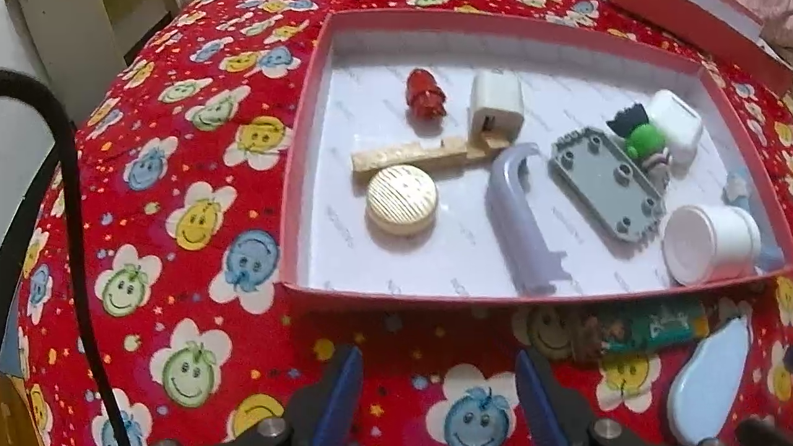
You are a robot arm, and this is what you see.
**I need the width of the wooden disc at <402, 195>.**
30 millimeters

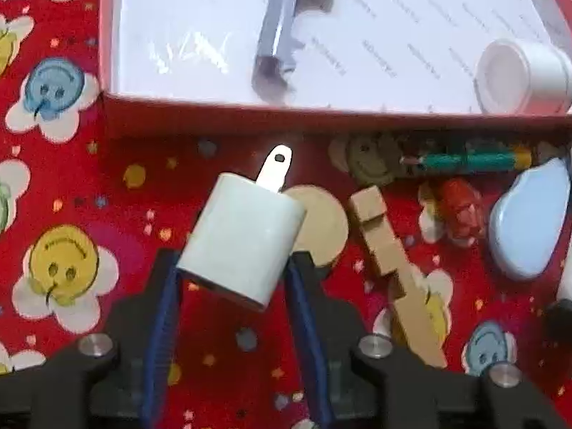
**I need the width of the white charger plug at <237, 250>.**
24 millimeters

